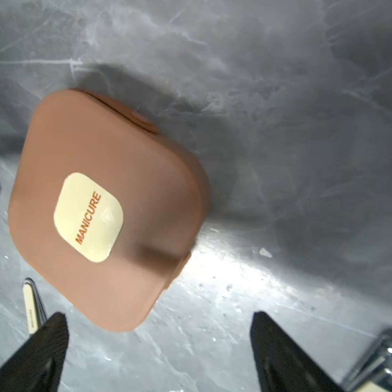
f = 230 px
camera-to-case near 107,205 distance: 107 millimeters
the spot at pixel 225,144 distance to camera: 124 millimeters
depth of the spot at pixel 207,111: 122 millimeters
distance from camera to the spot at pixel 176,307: 146 millimeters
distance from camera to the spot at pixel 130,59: 123 millimeters
